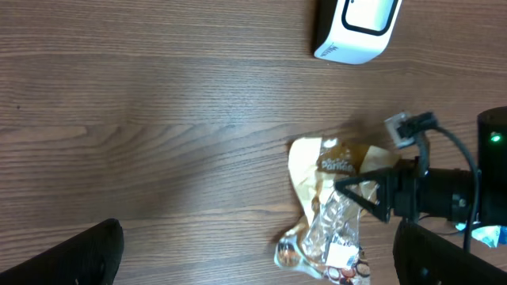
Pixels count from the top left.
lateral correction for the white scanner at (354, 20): 13 centimetres to the right
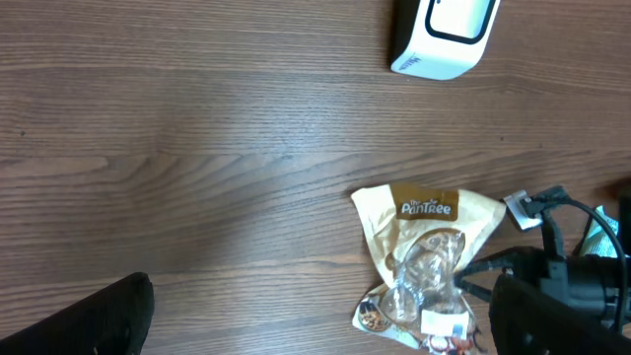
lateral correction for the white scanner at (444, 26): 13 centimetres to the right
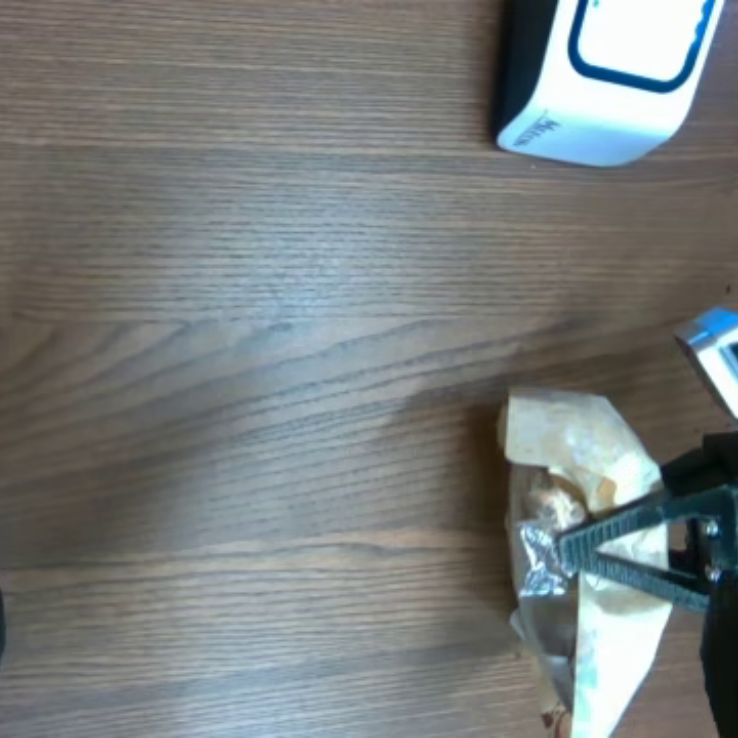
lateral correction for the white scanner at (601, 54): 13 centimetres to the right
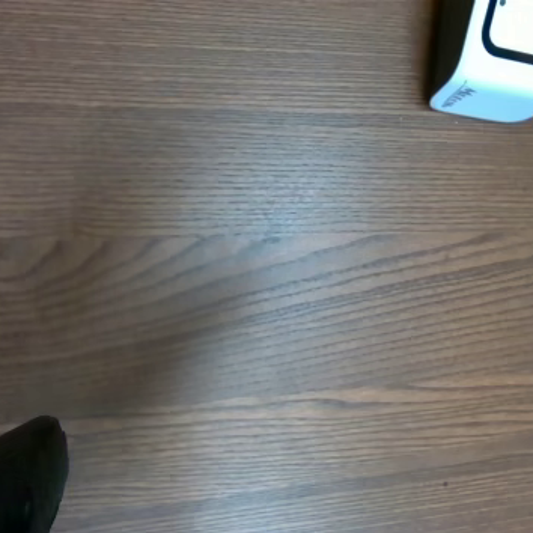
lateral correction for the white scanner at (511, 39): 13 centimetres to the right
